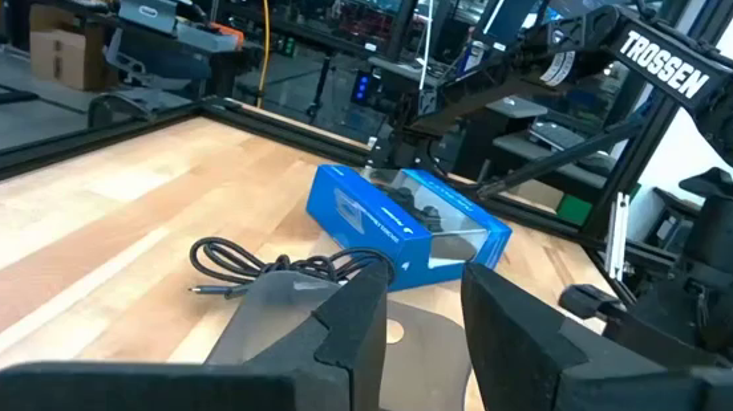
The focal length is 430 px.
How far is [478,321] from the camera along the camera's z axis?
0.290ft

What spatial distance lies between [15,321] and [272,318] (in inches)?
6.48

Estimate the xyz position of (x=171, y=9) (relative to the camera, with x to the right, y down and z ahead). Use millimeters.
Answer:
(-822, -829, 1848)

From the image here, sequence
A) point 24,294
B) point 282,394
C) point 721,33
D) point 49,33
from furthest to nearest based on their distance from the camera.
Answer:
point 49,33 > point 721,33 > point 24,294 > point 282,394

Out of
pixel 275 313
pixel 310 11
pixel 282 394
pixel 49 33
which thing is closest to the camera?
pixel 282 394

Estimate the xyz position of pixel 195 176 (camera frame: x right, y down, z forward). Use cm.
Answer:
(-21.3, -3.6, 54.8)

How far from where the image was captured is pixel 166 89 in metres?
3.011

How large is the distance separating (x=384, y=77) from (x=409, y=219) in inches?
34.51

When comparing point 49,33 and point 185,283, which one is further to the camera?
point 49,33

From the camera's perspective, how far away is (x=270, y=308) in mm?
269

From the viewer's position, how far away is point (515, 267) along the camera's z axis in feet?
1.938

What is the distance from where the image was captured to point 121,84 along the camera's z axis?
307.6 centimetres

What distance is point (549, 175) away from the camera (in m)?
1.078

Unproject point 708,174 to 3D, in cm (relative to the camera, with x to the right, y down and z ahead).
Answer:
(25.2, -2.3, 30.3)

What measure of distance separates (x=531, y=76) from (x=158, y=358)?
0.455 m

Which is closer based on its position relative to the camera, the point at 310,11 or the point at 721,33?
the point at 721,33

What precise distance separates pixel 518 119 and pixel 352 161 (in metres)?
0.643

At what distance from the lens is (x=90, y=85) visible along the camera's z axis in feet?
10.079

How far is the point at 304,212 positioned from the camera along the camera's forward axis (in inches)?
21.67

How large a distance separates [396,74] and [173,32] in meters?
1.203

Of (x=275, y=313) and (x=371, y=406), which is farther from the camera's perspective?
(x=275, y=313)

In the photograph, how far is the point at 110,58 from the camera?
276.1cm

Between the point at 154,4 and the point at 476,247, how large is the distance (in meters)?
1.911
